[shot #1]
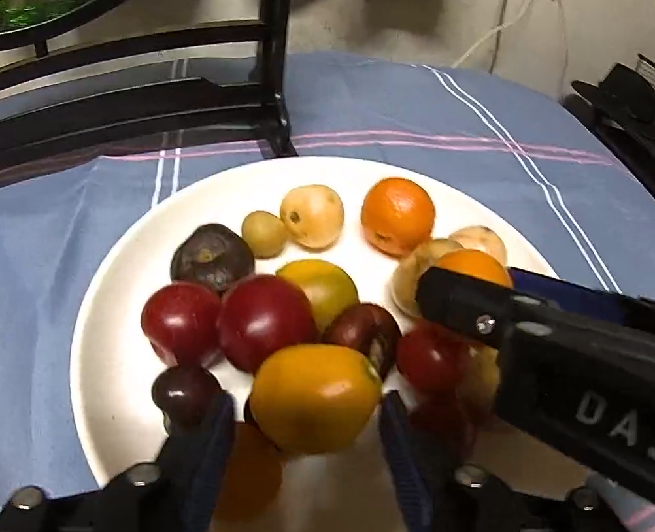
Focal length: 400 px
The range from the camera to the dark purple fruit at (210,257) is 19 cm.
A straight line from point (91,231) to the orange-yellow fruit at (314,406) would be 21 cm long.
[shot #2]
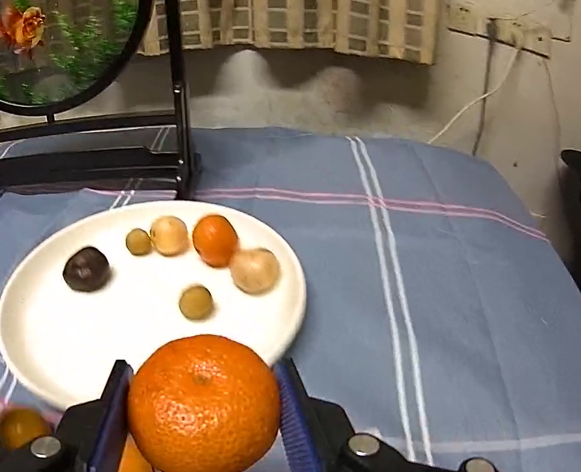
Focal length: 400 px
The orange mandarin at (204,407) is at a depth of 9 cm.
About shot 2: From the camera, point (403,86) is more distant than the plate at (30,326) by 74 cm.
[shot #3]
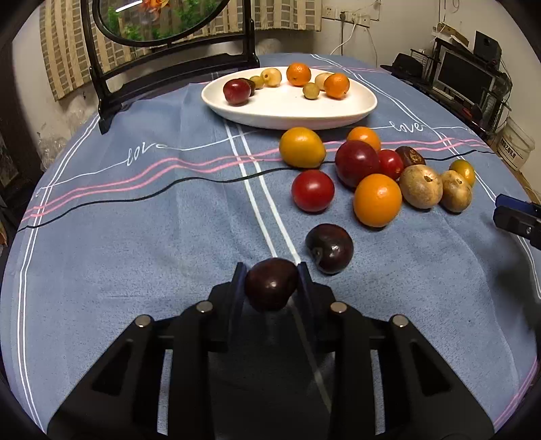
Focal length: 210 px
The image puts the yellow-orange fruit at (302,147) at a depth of 17 cm.
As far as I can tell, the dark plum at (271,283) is 10 cm from the camera.
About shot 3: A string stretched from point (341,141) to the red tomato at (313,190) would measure 11 cm.
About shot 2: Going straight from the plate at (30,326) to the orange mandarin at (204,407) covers 27 cm.
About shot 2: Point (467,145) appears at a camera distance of 106 cm.
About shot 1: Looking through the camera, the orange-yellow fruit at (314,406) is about 9 cm away.
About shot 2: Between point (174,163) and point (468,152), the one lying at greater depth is point (468,152).
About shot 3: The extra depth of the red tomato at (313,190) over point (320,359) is 5 cm.
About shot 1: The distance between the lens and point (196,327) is 16 cm.
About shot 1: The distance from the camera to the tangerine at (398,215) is 22 cm.
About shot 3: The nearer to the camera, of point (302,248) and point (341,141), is point (302,248).
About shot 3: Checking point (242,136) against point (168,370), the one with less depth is point (168,370).
